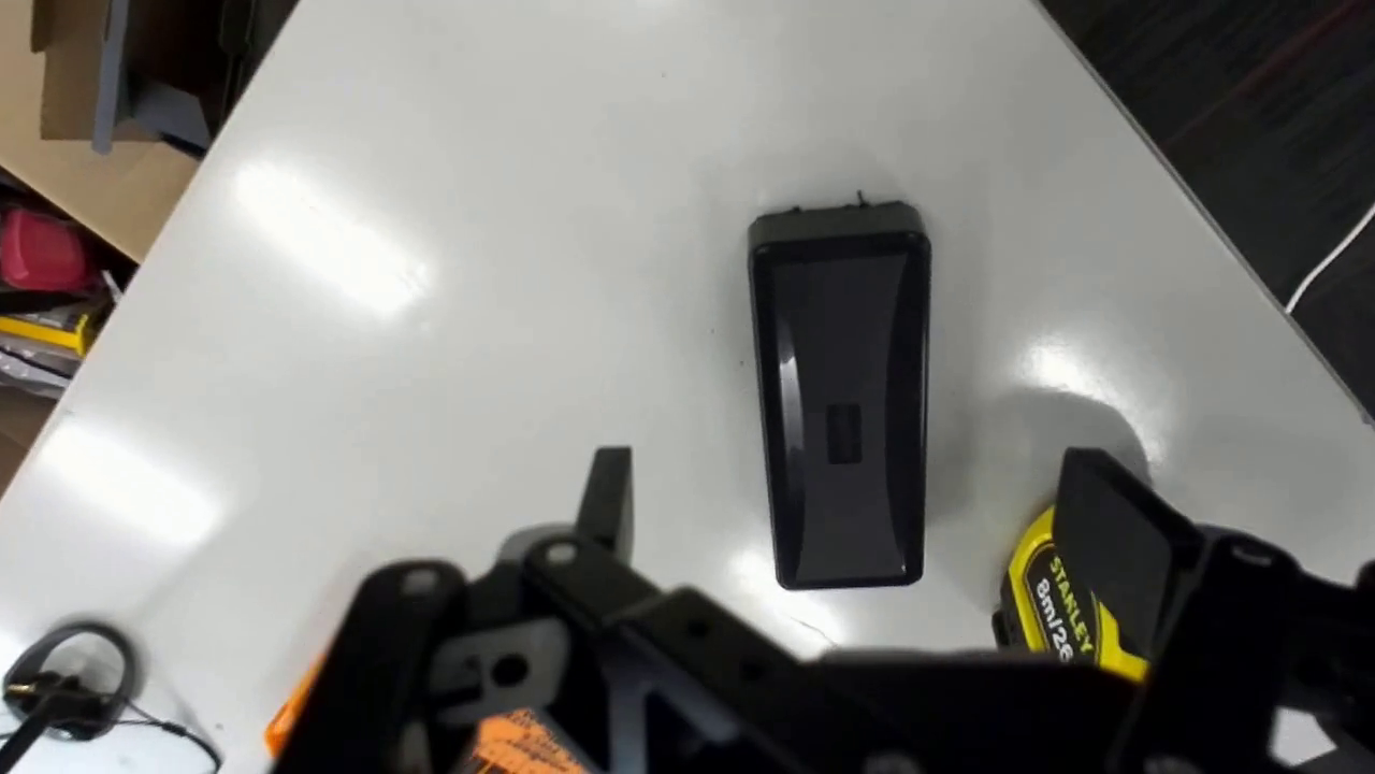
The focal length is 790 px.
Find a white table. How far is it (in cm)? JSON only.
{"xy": [483, 270], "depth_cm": 24.7}
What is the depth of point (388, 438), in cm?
28.2
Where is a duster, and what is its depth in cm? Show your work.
Location: (843, 399)
Endpoints: (761, 401), (926, 393)
Span in the image = sqrt((926 - 761)^2 + (401 - 393)^2) = 165 px
Physical span: about 4.7 cm
Distance = focal length * physical span / span in the image = 790 * 4.7 / 165 = 22.5 cm
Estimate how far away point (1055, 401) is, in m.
0.252
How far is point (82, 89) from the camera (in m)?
0.679
